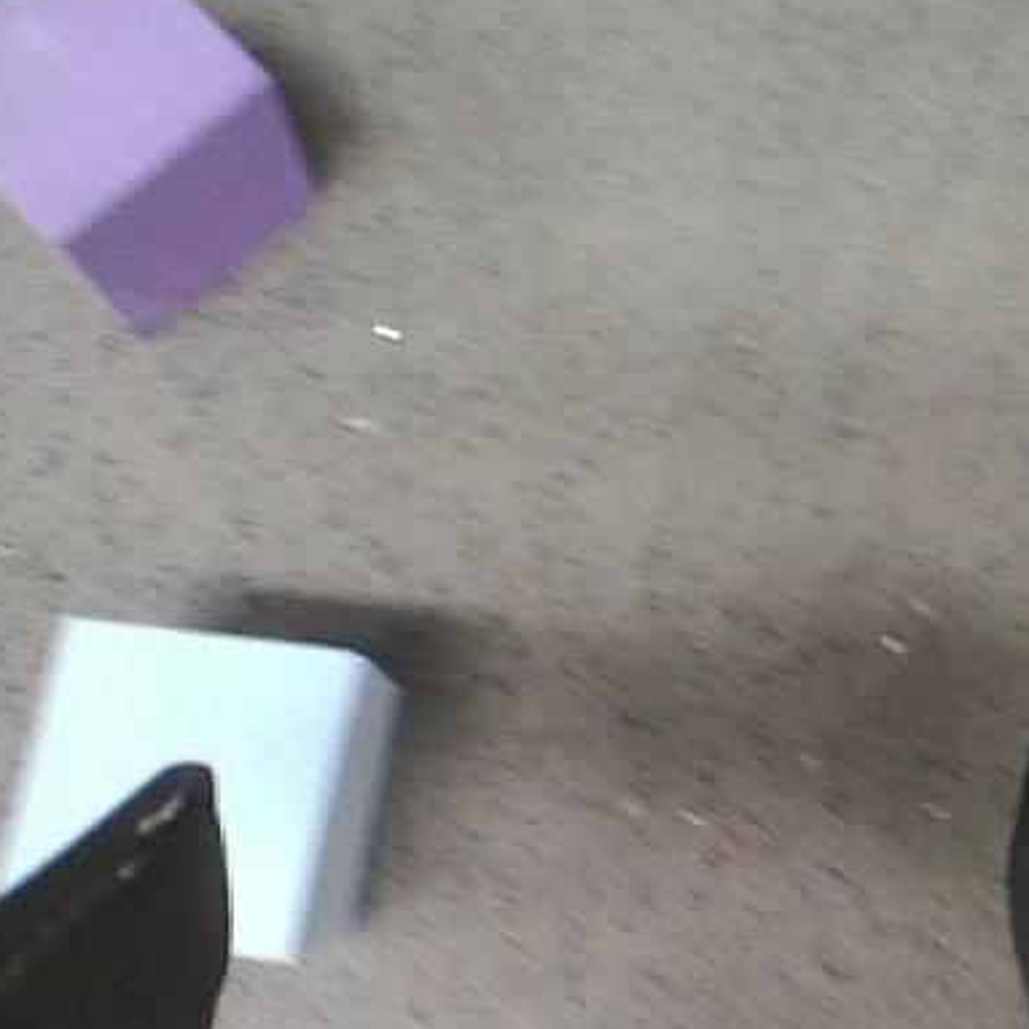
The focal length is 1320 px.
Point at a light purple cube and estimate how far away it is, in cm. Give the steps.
Position in the image: (87, 87)
Opposite edges: (21, 210), (221, 27)
Size in pixels = √((221 − 21)² + (210 − 27)²) = 271 px
Real size ≈ 6.1 cm
Depth = focal length × real size / size in pixels = 1320 × 6.1 / 271 = 29.7 cm
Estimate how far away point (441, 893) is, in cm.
31.2
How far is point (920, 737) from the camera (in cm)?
32.6
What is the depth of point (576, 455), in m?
0.341
